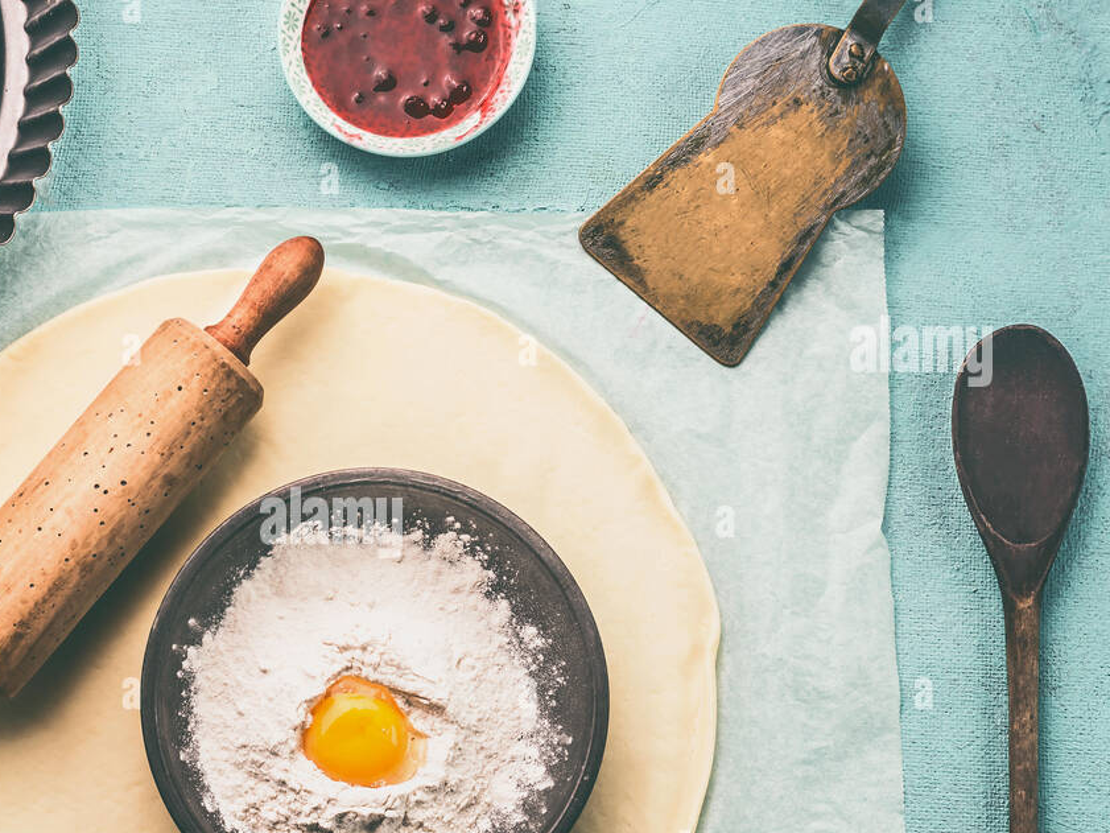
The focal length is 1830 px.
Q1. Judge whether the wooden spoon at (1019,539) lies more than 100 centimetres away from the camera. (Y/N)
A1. N.

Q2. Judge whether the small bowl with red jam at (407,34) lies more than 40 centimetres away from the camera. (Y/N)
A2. Y.

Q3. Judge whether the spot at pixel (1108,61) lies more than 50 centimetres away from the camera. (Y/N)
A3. Y.

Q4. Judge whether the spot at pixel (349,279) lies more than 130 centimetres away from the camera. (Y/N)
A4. N.

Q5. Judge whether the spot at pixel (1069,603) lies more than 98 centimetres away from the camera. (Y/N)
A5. N.

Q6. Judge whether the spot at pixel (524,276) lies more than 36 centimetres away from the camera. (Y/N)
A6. Y.

